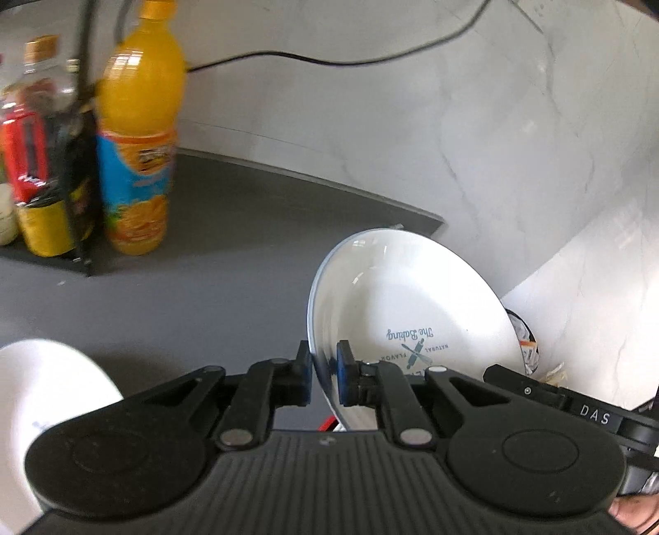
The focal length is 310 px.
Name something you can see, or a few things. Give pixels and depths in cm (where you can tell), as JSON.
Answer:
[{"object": "marbled wall", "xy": [412, 124], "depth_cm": 43.1}, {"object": "orange juice bottle", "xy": [140, 136], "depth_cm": 21.2}, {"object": "black rack", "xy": [83, 77]}, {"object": "white plate", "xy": [412, 309], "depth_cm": 20.3}, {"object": "grey counter", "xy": [227, 268], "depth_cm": 37.4}]

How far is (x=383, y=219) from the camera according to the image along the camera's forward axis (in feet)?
1.859

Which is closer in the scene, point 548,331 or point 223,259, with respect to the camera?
point 223,259

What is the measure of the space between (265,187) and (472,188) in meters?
0.411

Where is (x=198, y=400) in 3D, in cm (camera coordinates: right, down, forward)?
(-3.4, 3.4, 7.1)

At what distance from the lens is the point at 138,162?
22.8cm

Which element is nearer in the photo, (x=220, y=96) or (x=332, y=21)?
(x=332, y=21)

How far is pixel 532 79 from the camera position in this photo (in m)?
0.357

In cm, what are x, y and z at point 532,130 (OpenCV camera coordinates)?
(40.4, -28.1, 44.7)

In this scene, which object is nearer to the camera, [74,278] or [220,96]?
[74,278]

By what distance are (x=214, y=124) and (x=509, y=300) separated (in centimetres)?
107.9

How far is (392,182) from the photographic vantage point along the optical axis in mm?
524

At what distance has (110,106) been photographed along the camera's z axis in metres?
0.180

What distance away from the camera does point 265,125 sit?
1.316ft

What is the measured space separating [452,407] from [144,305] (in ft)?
1.073

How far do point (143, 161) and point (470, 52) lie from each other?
0.460 metres

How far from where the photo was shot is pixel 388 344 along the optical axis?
0.606 feet

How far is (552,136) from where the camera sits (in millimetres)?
457
